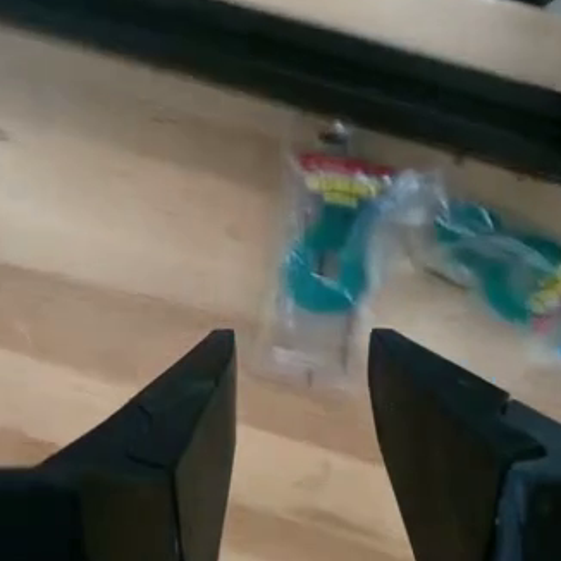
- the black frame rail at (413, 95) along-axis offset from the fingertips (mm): 55
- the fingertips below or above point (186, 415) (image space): above
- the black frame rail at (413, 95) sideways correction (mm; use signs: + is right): 30
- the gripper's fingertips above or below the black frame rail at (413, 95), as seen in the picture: below
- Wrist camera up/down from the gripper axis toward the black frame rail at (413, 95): up
